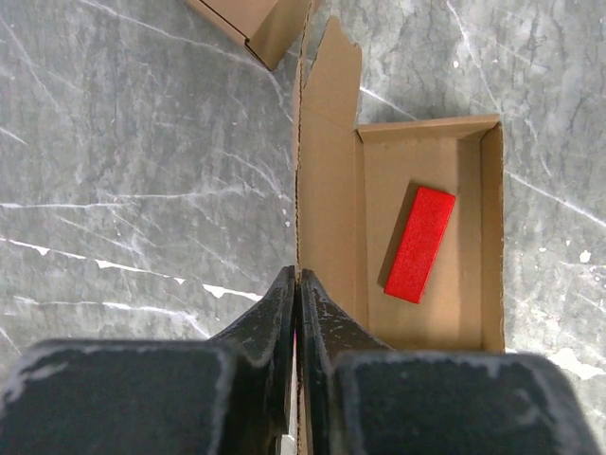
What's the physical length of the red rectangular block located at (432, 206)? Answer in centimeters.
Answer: About 8.5 cm.
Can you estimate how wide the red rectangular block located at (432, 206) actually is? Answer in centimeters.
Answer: About 2.8 cm.
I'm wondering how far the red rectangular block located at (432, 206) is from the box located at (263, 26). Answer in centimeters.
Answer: About 17.4 cm.
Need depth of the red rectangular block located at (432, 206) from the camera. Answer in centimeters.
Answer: About 27.5 cm.
